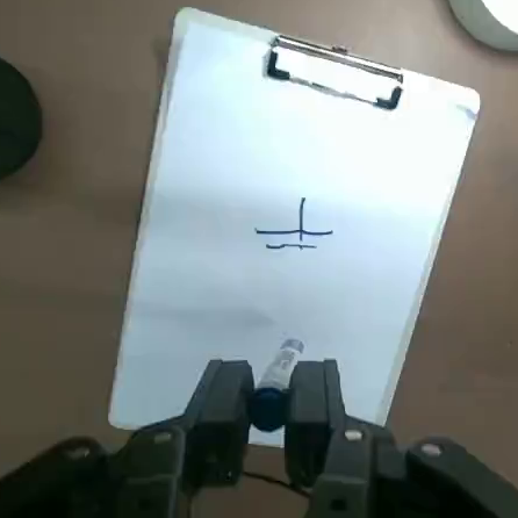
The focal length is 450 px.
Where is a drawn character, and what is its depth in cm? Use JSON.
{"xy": [301, 230], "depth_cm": 33.2}
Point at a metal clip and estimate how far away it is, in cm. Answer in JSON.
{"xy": [335, 70], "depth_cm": 30.8}
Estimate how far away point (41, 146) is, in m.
0.298
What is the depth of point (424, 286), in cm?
35.7
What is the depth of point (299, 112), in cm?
31.3
